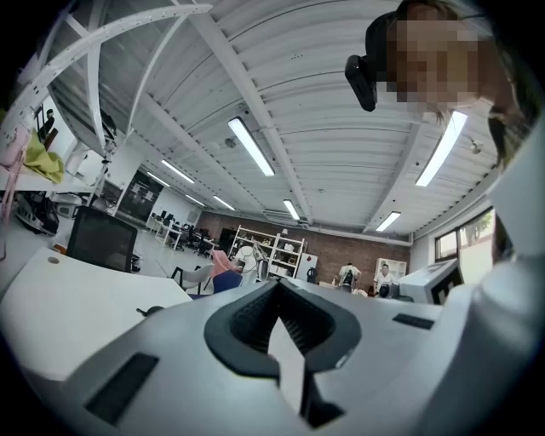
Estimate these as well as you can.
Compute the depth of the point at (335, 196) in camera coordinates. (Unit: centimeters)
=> Approximately 304.8 centimeters.
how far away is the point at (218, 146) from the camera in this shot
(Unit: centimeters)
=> 218.1 centimeters or so.
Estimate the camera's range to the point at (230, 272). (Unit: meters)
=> Looks like 1.484 meters.
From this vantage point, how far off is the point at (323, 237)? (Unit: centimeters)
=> The point at (323, 237) sits about 464.5 centimeters away.
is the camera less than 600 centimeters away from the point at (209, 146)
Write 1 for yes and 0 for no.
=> 1
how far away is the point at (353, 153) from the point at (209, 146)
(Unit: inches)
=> Looks like 117.4 inches.
